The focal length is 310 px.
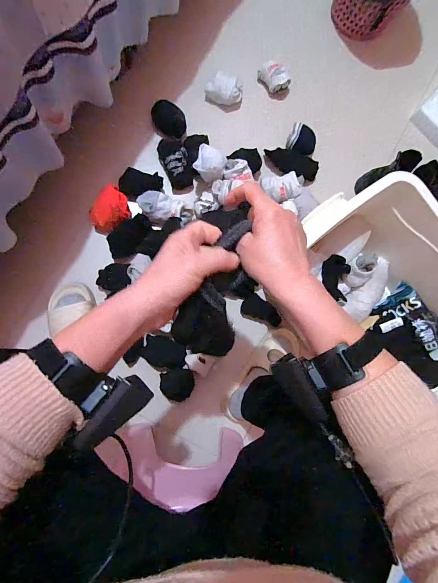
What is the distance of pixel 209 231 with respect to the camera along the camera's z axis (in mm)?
336

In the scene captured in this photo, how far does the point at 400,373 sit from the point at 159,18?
0.838 m

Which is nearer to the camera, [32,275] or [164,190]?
[32,275]

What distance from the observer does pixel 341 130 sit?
0.942 m

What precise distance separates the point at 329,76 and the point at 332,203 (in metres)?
0.530

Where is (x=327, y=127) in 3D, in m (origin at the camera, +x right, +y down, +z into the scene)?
(0.325, -0.494, 0.931)

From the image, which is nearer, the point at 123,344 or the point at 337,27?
the point at 123,344

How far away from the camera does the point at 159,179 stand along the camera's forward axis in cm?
74.9

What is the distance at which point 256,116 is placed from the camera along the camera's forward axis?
34.38 inches

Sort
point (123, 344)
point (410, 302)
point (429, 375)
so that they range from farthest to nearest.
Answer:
point (410, 302), point (429, 375), point (123, 344)

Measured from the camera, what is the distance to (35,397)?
22.8 centimetres

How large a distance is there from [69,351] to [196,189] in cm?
63.7

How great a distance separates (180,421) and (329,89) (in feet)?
3.307

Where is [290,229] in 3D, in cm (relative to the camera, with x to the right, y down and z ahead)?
(7.4, -6.4, 32.1)

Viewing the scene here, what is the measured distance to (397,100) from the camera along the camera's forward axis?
92.3cm

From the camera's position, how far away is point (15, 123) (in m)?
0.468

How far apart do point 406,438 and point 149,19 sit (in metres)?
0.868

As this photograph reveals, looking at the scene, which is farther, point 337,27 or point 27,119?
point 337,27

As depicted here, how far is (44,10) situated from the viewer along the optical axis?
0.425 meters

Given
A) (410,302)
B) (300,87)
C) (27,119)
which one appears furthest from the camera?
(300,87)

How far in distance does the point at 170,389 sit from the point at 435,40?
1.305 metres

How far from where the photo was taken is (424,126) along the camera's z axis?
2.983 ft

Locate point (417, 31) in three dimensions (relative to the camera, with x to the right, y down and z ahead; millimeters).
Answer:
(597, -782, 929)
